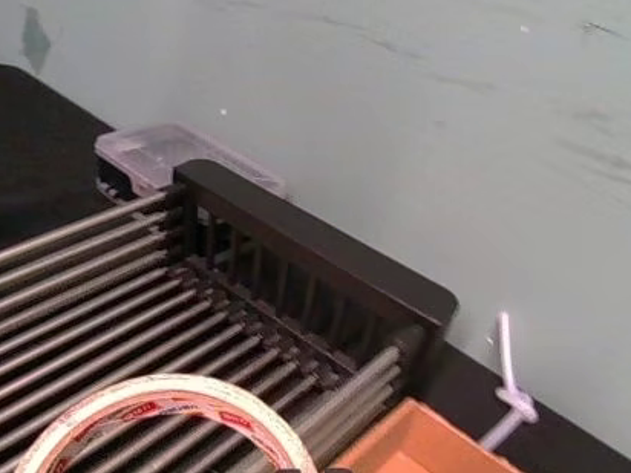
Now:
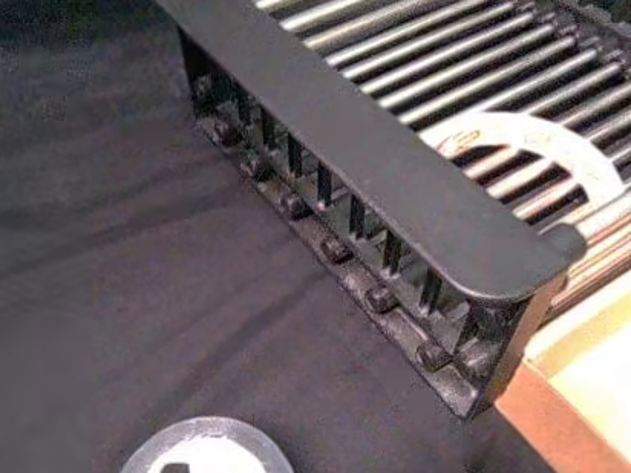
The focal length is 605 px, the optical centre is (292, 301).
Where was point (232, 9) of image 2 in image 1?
out of view
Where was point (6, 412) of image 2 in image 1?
out of view
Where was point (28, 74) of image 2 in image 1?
out of view
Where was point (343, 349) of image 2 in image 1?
out of view
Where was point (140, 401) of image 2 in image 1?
out of view
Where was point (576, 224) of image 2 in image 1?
out of view
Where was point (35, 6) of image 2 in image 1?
out of view
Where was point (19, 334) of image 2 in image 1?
out of view
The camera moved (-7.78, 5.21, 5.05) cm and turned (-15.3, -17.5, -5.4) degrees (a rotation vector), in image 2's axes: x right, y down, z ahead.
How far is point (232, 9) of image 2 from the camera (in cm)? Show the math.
In image 1: out of view, so can't triangulate
Depth by eye ≈ 23.8 cm
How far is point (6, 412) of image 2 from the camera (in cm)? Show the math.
In image 1: out of view, so can't triangulate
Depth by eye ≈ 23.6 cm
